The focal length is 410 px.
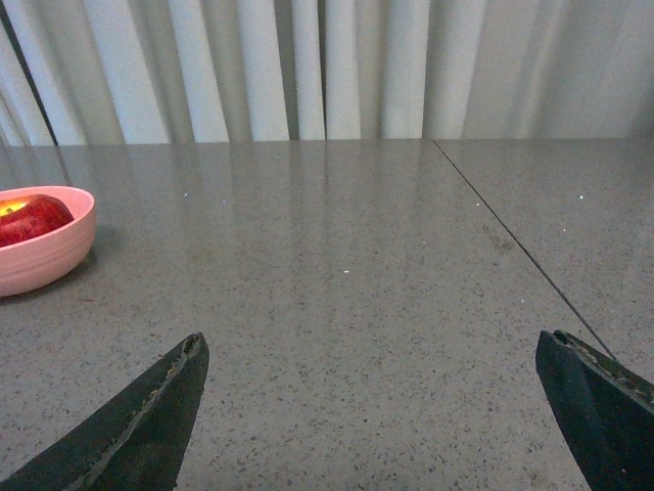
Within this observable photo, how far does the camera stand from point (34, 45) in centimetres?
63.3

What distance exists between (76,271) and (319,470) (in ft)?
0.918

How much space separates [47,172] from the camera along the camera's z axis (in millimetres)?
591

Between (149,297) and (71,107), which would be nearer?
(149,297)

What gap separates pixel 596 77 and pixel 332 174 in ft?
1.653

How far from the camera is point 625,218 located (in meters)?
0.434

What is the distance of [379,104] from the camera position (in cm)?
71.4

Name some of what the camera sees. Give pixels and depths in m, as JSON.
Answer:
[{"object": "bowl", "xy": [42, 257], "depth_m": 0.294}]

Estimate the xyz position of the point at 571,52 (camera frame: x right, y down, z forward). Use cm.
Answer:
(41.0, -33.2, 67.6)

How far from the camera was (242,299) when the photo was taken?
1.039ft

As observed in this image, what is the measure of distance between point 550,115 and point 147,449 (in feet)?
2.744

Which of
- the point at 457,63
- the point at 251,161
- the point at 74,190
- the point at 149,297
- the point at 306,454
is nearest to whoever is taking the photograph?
the point at 306,454

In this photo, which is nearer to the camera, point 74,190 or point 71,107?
point 74,190

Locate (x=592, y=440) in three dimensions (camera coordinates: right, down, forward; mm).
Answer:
(53, 38, 81)

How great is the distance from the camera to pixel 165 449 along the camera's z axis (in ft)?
0.255

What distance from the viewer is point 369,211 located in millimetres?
458

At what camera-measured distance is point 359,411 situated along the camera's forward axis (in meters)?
0.226

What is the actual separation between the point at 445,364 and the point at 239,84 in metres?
0.599
